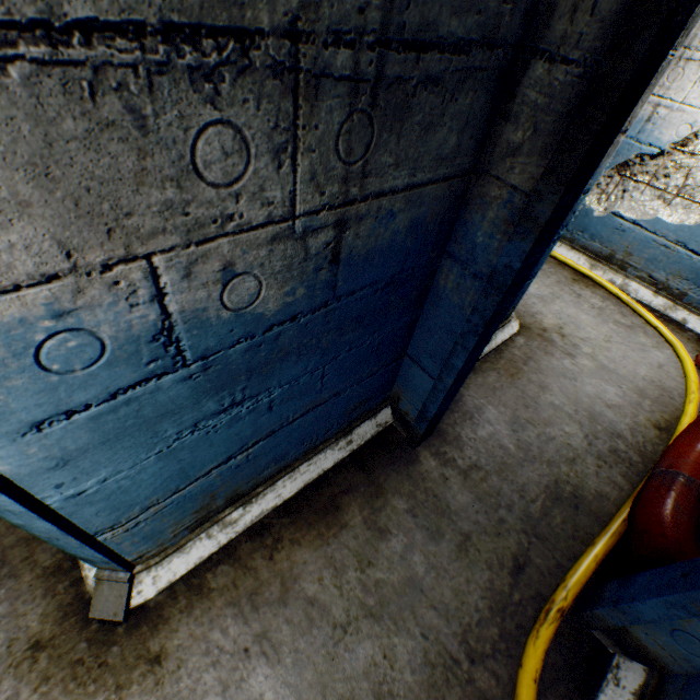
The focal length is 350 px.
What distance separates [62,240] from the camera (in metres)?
0.57

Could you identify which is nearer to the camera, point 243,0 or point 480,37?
point 243,0

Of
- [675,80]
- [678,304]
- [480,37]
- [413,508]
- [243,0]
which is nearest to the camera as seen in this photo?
[243,0]

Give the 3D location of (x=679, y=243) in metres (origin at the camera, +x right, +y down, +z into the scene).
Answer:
(3.20, -1.03, 3.40)

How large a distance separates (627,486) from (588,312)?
1889mm

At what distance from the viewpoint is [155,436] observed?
1.03 m

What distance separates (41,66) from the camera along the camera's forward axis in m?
0.44

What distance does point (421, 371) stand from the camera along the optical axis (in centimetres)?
190

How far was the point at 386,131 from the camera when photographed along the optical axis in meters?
0.86

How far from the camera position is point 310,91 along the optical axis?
68cm

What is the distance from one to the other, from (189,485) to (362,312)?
933mm

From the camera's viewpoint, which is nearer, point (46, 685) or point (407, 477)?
point (46, 685)

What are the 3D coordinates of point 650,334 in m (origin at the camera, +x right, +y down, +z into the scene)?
(2.94, -0.16, 3.43)

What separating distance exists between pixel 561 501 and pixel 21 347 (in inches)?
102

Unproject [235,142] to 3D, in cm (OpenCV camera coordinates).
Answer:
(-21, -39, 65)

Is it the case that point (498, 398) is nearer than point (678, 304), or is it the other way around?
point (498, 398)

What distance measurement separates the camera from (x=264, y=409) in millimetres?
1334

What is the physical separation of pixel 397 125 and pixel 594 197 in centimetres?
398

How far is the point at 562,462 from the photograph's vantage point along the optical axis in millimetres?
2334

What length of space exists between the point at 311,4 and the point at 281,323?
0.71 m

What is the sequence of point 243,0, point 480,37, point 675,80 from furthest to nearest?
point 675,80
point 480,37
point 243,0

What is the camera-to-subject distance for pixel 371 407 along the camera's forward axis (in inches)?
84.6

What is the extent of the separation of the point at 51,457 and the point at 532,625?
212cm
